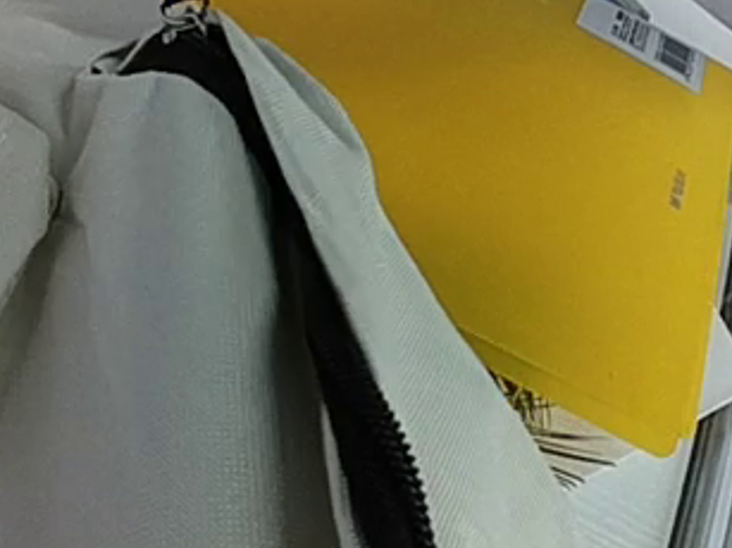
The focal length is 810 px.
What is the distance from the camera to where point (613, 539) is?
29.8 centimetres

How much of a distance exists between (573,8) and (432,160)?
0.148 meters

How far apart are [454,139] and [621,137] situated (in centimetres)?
7.9

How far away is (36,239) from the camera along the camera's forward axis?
203 mm

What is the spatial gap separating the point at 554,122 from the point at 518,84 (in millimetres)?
23

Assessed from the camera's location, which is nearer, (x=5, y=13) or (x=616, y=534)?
(x=5, y=13)

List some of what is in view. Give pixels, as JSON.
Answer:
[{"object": "black zipper", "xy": [349, 387]}]

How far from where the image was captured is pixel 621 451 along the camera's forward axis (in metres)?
0.274

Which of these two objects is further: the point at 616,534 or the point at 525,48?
the point at 525,48

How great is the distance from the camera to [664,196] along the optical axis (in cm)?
30.9

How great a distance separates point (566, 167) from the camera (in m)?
0.301

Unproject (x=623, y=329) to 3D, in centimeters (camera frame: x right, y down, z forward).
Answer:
(8.6, 1.9, 26.3)

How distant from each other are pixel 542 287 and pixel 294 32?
0.460 ft

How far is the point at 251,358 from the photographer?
0.472 feet

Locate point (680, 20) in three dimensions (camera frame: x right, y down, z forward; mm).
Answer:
(220, -178, 521)

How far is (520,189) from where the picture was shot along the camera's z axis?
11.31 inches

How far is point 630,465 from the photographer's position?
318 mm
